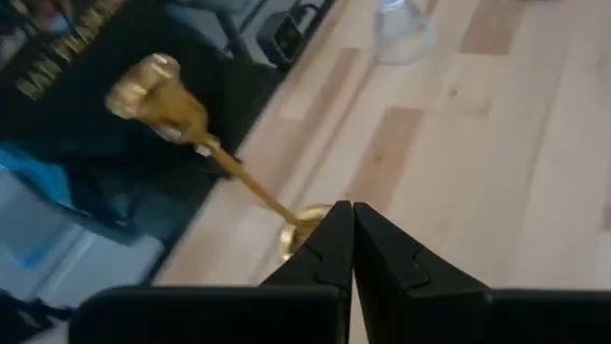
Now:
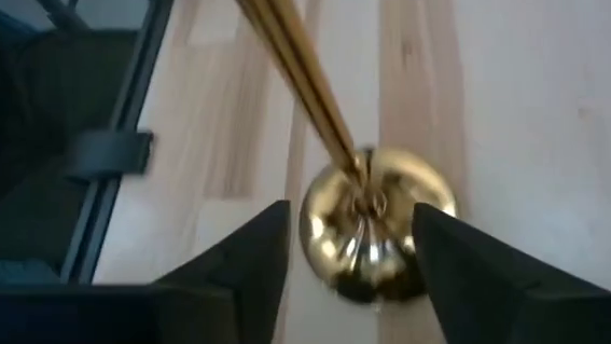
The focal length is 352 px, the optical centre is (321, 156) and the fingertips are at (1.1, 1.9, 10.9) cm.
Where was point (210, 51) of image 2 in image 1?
[287, 123]
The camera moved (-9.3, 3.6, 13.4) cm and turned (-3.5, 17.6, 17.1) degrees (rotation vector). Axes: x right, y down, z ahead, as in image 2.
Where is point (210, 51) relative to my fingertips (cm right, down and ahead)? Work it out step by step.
Same point in image 1: (287, 123)
Lens distortion: small
Without the rotation = (287, 123) rotated by (3.5, -17.6, -17.1) degrees = (159, 127)
Shift in y = 127 - 51 = 76 px
Pixels from centre = 127 - 156 = -29 px
Depth = (focal length × move down - pixels from centre × move ahead) / shift = (352 × 3.6 - (-29) × 13.4) / 76 = (1267.2 - (-388.6)) / 76 = 1655.8 / 76 = 21.8 cm
Right of the camera = (x - centre x) × depth / focal length = (210 - 321) × 21.8 / 352 = -6.9 cm
Down from the camera = (y - centre y) × depth / focal length = (51 - 156) × 21.8 / 352 = -6.5 cm
From the fingertips = (right, down, depth) - fingertips = (-6.9, -6.5, 21.8) - (1.1, 1.9, 10.9) = (-8.0, -8.4, 10.9) cm
Would closing now pinch that exact spot? no
